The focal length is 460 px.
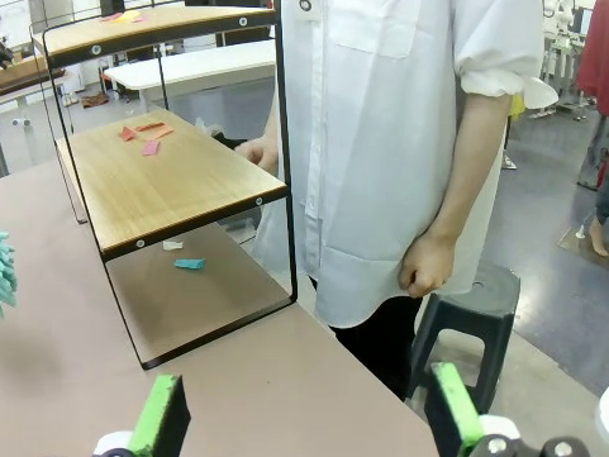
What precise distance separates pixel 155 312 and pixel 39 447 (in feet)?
0.755

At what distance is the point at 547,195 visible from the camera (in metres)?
2.488

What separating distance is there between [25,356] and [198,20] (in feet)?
1.452

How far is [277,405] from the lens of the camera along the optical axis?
432mm

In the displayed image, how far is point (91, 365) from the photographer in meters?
0.477

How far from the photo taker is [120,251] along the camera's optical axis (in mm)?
399

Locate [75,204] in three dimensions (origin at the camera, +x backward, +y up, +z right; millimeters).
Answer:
(-817, 51, -448)

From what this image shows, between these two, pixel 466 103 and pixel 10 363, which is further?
pixel 466 103

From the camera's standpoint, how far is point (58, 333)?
520mm

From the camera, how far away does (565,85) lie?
3939 millimetres

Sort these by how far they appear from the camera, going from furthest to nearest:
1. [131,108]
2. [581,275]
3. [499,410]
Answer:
[131,108], [581,275], [499,410]

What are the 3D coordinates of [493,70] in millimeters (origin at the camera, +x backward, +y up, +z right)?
(-515, 199, 236)

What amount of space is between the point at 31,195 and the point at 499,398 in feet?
4.730

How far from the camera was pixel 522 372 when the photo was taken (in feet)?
4.546

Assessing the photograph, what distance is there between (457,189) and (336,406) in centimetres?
34.2

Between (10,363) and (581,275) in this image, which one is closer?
(10,363)

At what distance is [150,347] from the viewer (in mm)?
503
